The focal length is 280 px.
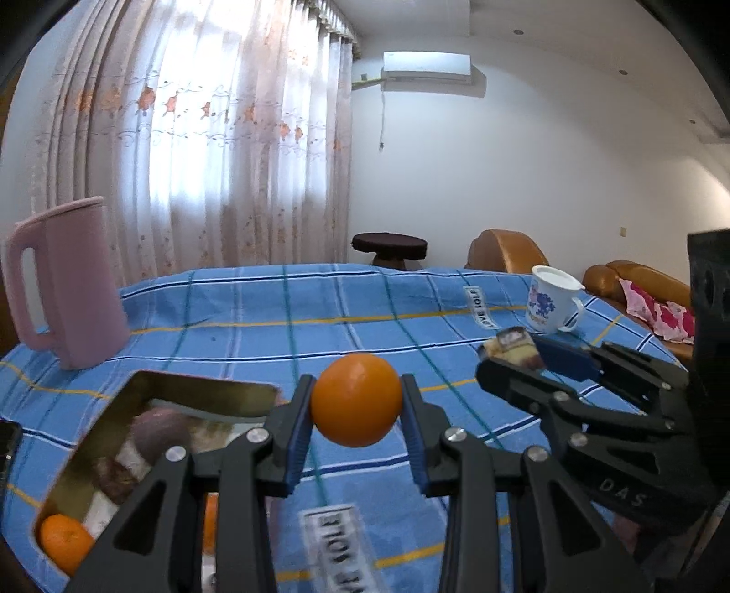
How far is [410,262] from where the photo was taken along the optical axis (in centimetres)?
236.7

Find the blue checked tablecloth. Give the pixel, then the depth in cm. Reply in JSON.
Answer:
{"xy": [256, 319], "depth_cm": 37.9}

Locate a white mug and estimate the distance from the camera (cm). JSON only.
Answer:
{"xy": [550, 299], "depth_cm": 38.2}

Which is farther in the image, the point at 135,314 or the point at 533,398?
the point at 135,314

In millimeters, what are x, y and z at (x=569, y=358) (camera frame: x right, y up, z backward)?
(124, -27, -126)

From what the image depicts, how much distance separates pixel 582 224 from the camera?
192.6 cm

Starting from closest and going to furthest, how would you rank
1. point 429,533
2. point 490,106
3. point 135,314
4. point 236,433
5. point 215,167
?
point 429,533
point 236,433
point 135,314
point 215,167
point 490,106

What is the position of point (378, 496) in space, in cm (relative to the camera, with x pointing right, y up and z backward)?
(1.5, -12.8, -16.2)

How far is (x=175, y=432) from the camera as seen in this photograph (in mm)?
151

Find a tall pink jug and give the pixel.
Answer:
[68, 287]

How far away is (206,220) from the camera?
1.113m

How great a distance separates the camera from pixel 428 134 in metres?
2.089

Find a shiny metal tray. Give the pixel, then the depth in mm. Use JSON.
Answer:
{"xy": [200, 388], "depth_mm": 202}

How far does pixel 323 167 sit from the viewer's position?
195.3cm

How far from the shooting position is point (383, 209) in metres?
2.466

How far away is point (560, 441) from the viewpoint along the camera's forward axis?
72 millimetres

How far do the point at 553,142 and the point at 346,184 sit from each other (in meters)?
2.037

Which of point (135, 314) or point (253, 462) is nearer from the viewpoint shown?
point (253, 462)

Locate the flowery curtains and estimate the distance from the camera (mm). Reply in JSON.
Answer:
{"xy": [205, 136], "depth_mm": 931}

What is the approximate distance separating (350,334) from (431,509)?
0.827ft

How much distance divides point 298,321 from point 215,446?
0.226m

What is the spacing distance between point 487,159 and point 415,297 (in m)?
2.325
